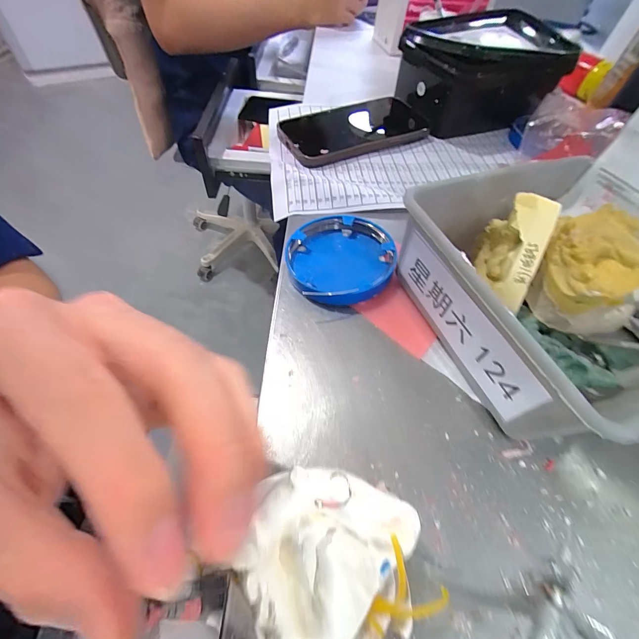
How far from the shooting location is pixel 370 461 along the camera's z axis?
0.165 metres

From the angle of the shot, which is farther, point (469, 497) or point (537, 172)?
point (537, 172)

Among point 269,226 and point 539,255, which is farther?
point 269,226

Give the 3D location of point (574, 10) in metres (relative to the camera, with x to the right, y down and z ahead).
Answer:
(0.505, -0.613, 0.631)

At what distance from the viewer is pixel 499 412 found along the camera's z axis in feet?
0.554

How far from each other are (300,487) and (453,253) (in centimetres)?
12.8

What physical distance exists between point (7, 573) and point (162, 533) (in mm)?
50

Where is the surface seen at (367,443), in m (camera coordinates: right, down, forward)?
(0.025, 0.066, 0.170)

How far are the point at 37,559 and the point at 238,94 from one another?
0.824 meters

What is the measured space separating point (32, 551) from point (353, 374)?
14.7cm

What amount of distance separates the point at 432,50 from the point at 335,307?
11.79 inches

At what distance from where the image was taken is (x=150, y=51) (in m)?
0.758

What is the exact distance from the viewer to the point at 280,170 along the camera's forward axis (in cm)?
29.4

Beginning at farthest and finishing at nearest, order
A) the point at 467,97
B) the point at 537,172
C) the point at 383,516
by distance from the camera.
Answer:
the point at 467,97 → the point at 537,172 → the point at 383,516

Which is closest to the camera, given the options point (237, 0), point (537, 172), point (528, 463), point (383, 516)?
point (383, 516)

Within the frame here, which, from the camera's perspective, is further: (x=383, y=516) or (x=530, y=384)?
(x=530, y=384)

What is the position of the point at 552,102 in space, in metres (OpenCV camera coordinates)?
(0.251, -0.233, 0.342)

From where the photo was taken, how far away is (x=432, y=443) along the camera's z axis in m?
0.172

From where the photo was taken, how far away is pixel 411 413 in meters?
0.180

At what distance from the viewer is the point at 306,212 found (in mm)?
277

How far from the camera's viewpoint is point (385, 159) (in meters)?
0.330

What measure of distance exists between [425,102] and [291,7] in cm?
32.6

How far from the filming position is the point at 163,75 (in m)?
0.790
